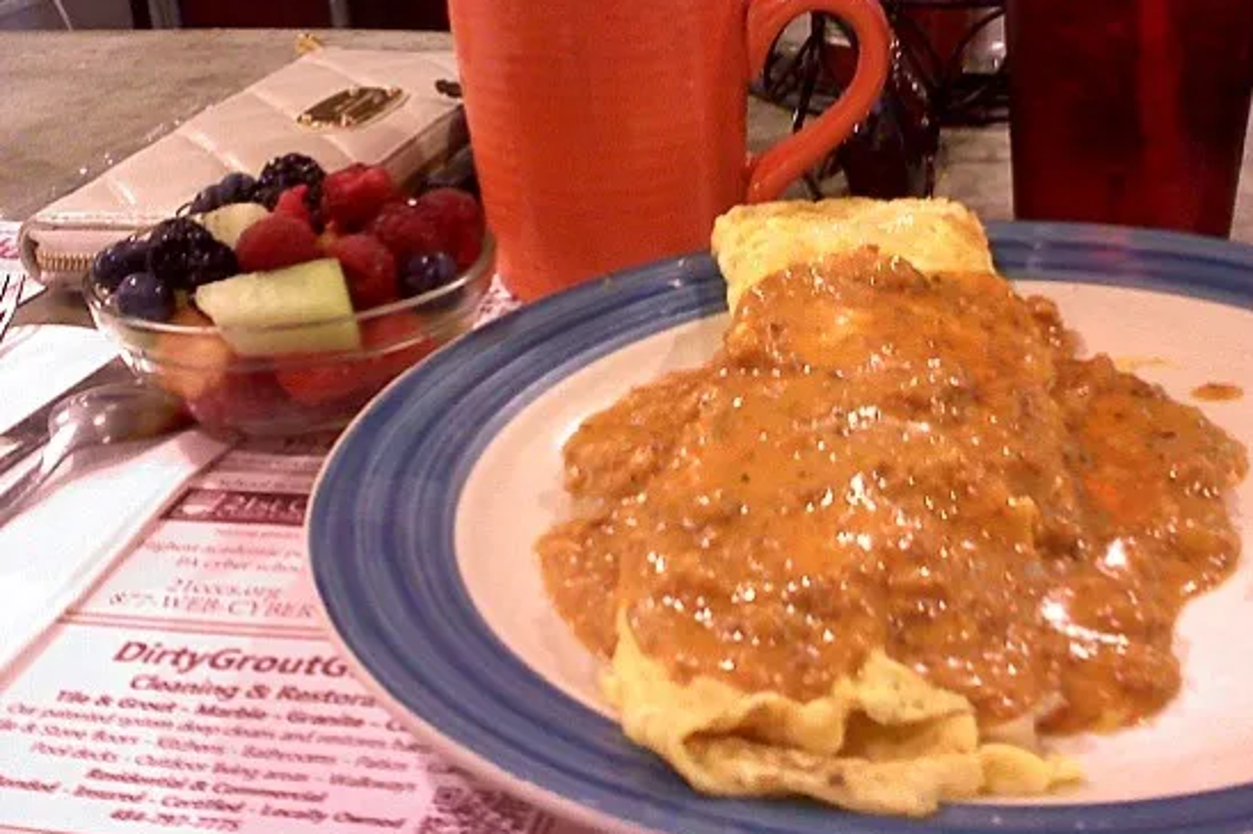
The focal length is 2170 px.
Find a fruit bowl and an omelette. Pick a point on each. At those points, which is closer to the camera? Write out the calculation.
Fruit bowl: at (293, 291), depth ~ 56.1 cm
Omelette: at (888, 528), depth ~ 46.6 cm
Depths: 46.6 < 56.1
Closer: omelette
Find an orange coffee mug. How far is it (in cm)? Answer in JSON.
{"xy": [629, 92], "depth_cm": 60.9}
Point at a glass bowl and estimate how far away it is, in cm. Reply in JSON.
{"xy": [293, 366], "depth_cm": 55.8}
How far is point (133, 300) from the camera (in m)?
0.561
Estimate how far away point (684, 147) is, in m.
0.625
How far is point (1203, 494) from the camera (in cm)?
51.9
